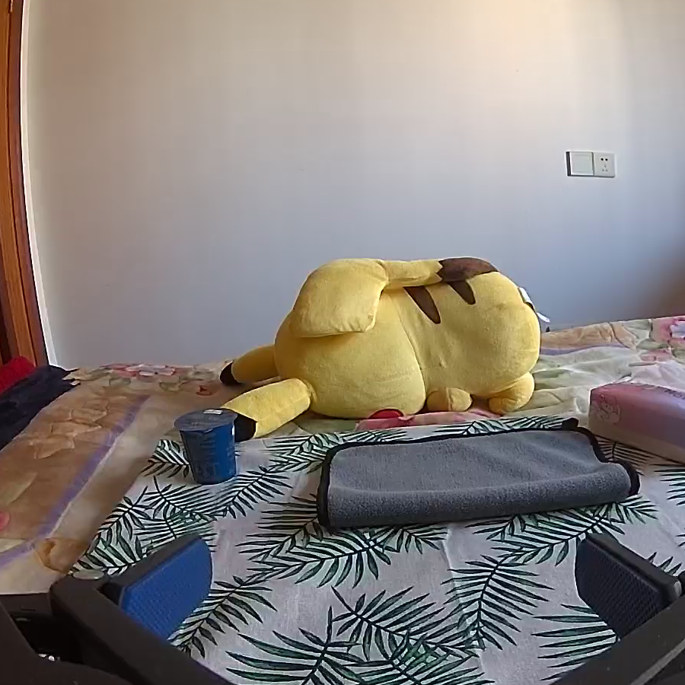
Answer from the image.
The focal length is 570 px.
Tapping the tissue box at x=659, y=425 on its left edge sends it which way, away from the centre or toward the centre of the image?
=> Away from the centre.
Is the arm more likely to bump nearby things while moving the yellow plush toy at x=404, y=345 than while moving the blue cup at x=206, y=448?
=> Yes.
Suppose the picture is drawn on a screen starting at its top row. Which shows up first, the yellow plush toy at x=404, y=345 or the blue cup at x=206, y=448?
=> The yellow plush toy.
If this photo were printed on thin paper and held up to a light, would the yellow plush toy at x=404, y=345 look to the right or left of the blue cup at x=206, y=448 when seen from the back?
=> Left.
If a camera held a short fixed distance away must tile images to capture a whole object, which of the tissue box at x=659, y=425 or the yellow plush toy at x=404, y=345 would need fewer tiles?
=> The tissue box.
